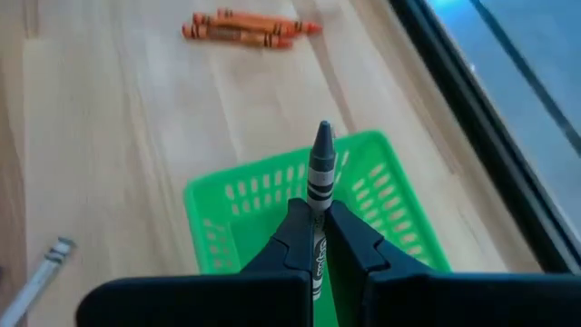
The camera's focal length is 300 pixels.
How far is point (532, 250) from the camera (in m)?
0.212
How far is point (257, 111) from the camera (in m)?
0.229
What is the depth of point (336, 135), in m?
0.229
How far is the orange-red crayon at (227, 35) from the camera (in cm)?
24.9
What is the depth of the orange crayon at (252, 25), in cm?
25.0
